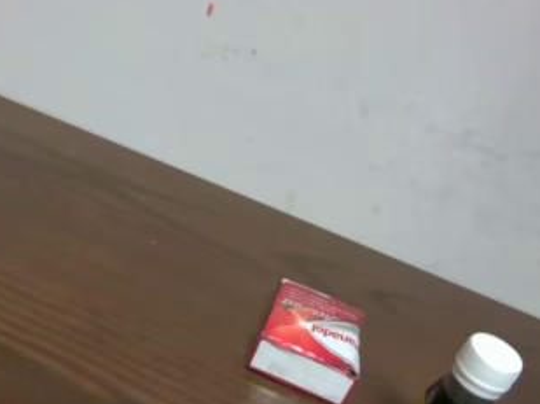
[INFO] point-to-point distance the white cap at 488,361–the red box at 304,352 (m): 0.122
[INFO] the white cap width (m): 0.029
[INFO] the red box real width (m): 0.065
